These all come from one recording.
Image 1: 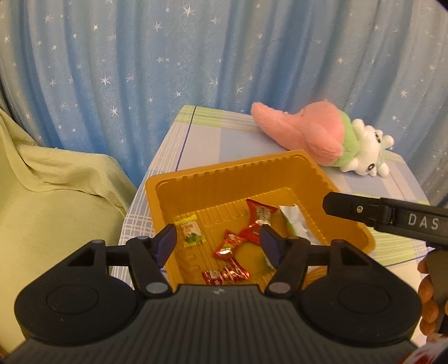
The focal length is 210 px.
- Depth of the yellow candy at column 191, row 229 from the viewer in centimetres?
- 28.0 cm
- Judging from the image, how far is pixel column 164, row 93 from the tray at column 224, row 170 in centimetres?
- 42.3 cm
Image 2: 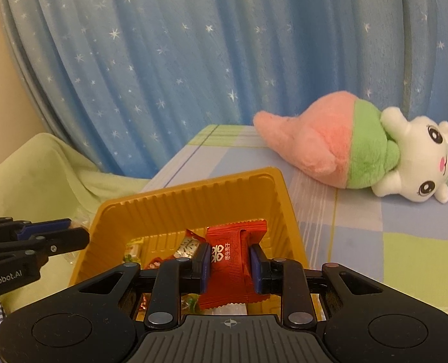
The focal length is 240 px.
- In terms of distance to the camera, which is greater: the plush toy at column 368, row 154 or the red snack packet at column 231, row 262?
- The plush toy
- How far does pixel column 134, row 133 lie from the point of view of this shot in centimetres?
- 93.3 cm
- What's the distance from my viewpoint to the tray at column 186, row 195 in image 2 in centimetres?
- 31.8 cm
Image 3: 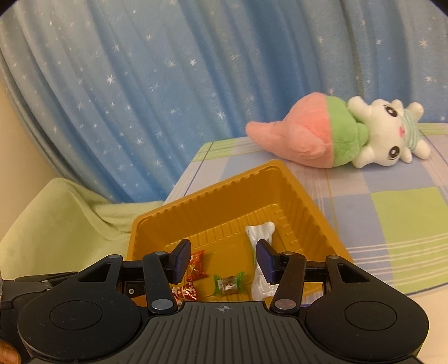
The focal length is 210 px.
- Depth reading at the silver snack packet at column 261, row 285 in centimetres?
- 23.3 cm
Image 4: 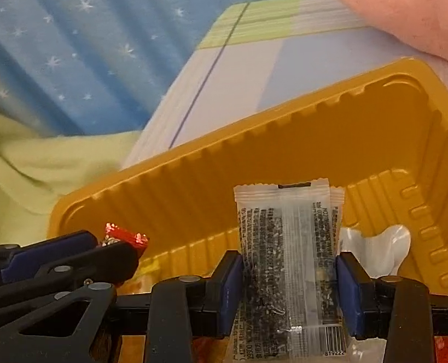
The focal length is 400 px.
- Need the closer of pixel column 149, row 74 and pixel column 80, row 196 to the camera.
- Pixel column 80, row 196
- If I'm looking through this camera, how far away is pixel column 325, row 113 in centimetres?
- 23.4 cm
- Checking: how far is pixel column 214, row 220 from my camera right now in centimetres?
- 28.3 cm
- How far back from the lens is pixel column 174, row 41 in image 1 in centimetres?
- 47.1 cm
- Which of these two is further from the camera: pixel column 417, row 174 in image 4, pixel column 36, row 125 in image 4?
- Pixel column 36, row 125 in image 4
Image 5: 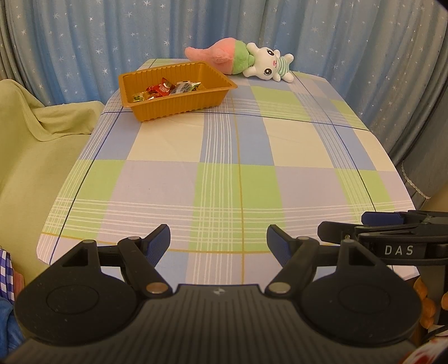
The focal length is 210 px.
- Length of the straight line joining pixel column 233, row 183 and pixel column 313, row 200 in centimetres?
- 15.2 cm
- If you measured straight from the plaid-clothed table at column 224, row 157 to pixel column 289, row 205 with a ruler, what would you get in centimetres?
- 15.6 cm
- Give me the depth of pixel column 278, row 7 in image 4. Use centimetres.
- 46.5 cm
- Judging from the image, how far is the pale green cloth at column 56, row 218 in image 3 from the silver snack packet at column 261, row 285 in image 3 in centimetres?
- 108.0 cm
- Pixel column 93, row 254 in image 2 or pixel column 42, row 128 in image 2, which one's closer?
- Pixel column 93, row 254 in image 2
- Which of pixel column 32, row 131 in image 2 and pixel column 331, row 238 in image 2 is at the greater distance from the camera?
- Pixel column 32, row 131 in image 2
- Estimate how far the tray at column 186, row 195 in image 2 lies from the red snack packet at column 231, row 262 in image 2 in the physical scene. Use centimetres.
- 20.1 cm
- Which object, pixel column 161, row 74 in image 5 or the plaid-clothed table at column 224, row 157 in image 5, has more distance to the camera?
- Pixel column 161, row 74 in image 5
